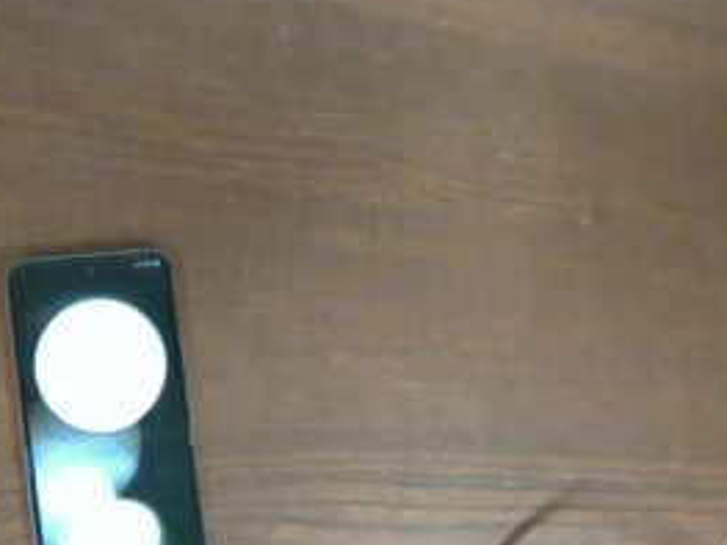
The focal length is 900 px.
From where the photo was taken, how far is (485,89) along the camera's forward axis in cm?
51.6

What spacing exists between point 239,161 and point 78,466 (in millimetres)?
161

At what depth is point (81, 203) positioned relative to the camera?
39.6cm

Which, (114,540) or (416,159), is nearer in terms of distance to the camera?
(114,540)

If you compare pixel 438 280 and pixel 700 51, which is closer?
pixel 438 280

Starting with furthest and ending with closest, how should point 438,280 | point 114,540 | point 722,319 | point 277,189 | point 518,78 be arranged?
point 722,319 → point 518,78 → point 438,280 → point 277,189 → point 114,540

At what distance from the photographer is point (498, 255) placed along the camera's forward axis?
50.2 cm

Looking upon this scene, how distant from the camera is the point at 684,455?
1.789 feet

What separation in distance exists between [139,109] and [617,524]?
344 millimetres

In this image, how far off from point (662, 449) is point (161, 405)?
304 millimetres

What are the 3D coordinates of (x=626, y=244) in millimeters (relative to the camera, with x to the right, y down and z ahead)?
(157, -17, 549)

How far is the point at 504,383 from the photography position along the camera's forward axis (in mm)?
491

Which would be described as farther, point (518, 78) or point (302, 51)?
point (518, 78)

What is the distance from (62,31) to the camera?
404mm

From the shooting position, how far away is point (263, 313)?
43.0cm

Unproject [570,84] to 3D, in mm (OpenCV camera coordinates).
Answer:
(125, -114, 549)

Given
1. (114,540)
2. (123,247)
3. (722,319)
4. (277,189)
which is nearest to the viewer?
(114,540)

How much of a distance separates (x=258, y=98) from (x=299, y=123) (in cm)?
2.5

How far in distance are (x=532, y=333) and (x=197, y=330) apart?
0.634ft

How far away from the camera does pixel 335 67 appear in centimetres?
47.1

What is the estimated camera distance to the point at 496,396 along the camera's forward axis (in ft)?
1.599

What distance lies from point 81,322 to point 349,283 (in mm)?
137

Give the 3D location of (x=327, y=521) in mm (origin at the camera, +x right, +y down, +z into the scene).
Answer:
(-18, 118, 429)
